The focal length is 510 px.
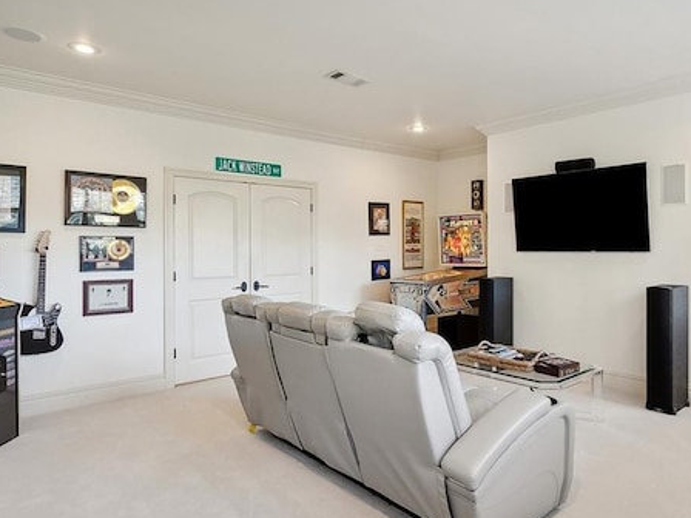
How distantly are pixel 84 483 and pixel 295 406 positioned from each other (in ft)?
4.09

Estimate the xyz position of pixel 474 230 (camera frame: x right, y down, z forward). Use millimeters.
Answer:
(1658, -366, 6341)

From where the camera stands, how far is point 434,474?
2118 millimetres

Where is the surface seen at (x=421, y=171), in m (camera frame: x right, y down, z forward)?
(1.08, -1.22, 6.97)

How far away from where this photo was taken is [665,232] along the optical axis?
404cm

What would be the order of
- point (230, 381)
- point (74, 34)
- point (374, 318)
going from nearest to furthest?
point (374, 318)
point (74, 34)
point (230, 381)

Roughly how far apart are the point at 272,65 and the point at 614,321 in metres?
3.67

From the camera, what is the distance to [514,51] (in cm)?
343

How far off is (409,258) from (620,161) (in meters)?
3.10

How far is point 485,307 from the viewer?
5.06 metres

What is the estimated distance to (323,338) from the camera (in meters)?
2.54

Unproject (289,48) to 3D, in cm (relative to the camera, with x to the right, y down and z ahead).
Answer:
(-38, -145, 352)

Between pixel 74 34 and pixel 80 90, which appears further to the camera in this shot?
pixel 80 90

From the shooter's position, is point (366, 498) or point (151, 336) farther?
point (151, 336)

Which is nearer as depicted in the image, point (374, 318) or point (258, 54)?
point (374, 318)

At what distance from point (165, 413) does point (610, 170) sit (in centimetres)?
430

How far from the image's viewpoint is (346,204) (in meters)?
6.23

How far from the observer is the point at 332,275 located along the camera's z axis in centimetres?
614

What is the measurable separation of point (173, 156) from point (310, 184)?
152 centimetres

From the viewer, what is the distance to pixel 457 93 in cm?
438

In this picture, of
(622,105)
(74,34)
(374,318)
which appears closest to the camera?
(374,318)

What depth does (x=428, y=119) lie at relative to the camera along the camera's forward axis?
17.3 feet

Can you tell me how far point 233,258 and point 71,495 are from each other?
2811 millimetres
